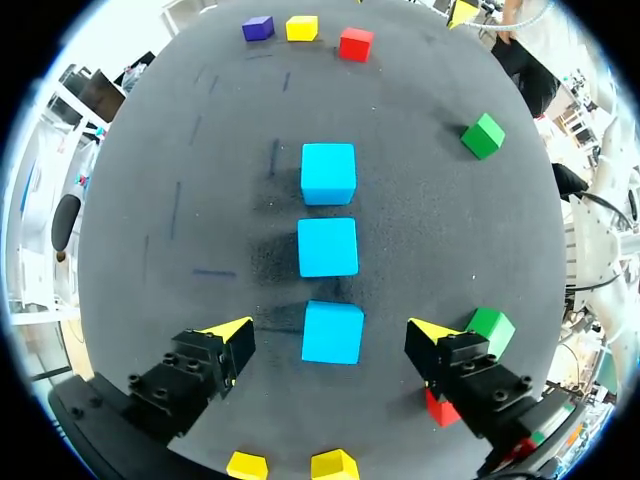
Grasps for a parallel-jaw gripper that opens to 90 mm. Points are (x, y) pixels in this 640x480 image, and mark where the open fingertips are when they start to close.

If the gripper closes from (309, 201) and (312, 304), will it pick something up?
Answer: No

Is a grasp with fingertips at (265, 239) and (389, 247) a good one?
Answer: Yes

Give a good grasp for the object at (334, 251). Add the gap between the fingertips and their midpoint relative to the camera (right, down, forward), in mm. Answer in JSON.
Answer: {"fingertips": [[285, 252], [369, 249]], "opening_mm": 52, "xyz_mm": [-1, 4, 129]}

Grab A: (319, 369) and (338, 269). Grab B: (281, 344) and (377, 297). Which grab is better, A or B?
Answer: B

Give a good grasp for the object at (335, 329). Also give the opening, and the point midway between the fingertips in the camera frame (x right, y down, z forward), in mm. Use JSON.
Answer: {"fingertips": [[288, 321], [371, 330]], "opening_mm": 53, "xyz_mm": [1, 51, 123]}

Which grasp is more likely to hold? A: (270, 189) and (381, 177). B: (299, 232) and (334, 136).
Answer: A

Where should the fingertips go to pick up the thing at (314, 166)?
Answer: [[288, 182], [367, 182]]

